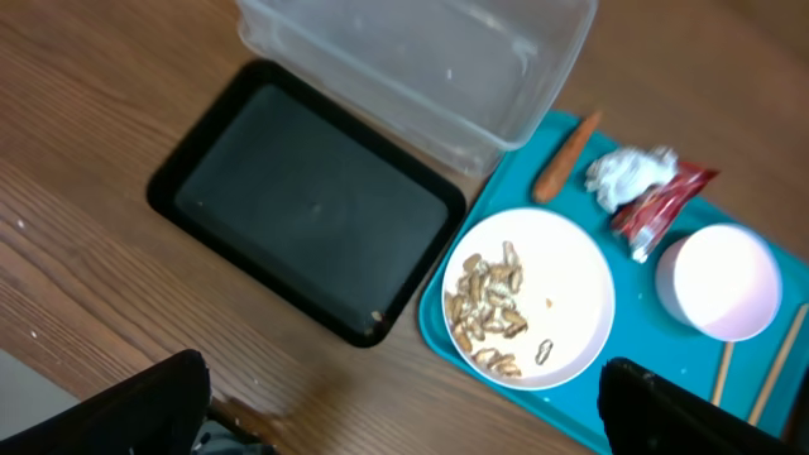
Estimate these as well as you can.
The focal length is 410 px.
the red shiny snack wrapper approach-axis distance ahead of gripper (cm) = 34
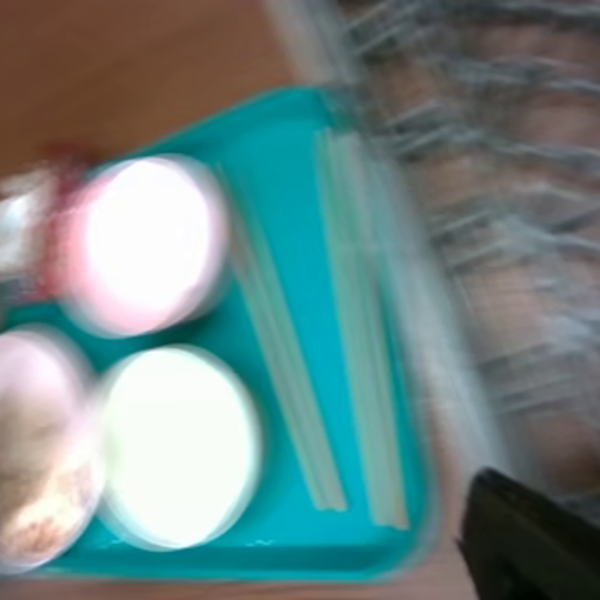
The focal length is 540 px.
the chopstick near (252, 259) approach-axis distance ahead of gripper (cm) = 27
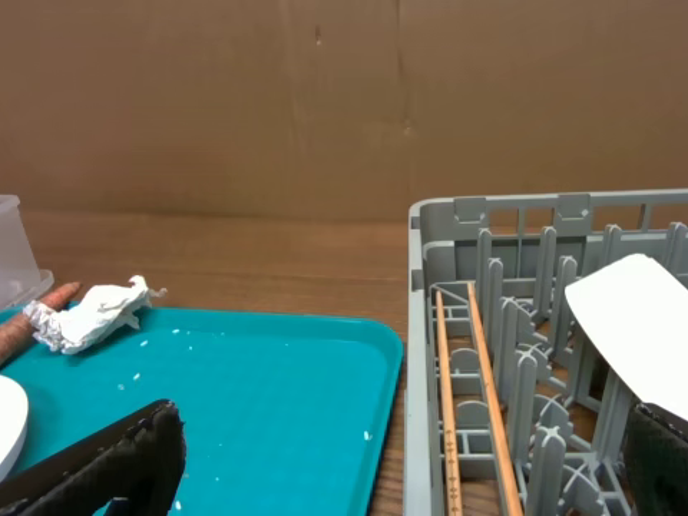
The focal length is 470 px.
the white tissue approach-axis distance ahead of gripper (cm) = 26
